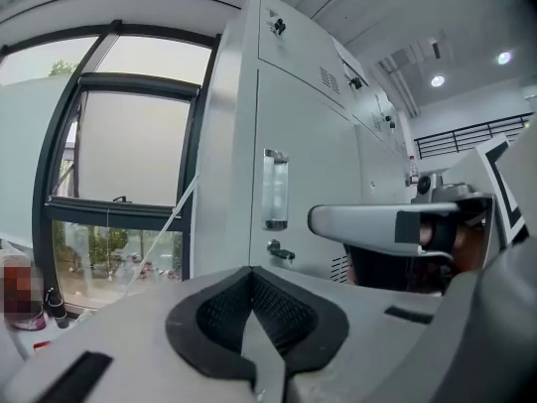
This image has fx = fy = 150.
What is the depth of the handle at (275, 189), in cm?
20.7
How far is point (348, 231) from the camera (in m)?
0.083
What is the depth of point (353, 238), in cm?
8.1
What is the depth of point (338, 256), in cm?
25.5
